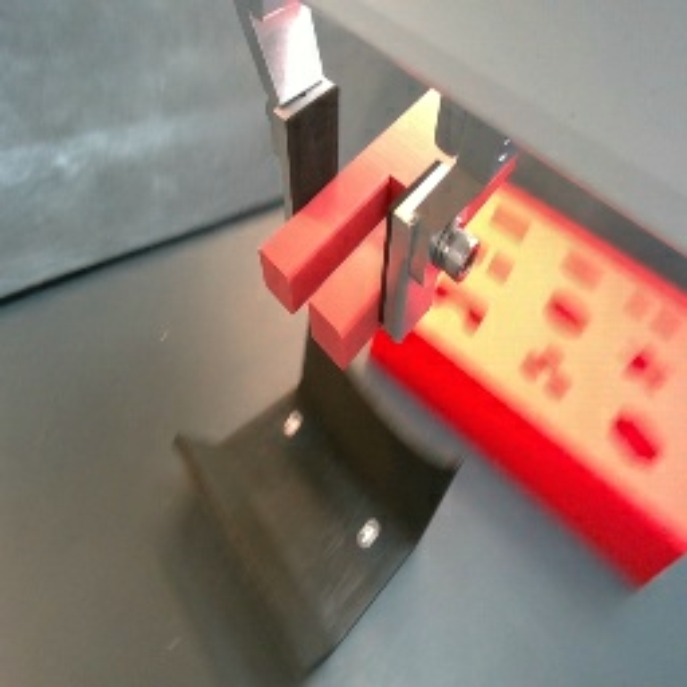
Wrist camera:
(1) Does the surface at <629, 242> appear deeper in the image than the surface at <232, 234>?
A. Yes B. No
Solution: A
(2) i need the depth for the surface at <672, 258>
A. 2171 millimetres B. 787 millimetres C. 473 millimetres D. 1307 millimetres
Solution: C
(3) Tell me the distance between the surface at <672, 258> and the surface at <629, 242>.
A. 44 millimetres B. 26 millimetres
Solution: A
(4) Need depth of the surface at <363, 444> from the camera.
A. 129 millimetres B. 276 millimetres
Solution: B
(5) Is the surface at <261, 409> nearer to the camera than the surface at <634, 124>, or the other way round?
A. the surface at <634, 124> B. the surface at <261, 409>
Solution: A
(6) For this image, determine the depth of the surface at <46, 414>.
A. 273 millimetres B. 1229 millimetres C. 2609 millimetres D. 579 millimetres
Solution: A
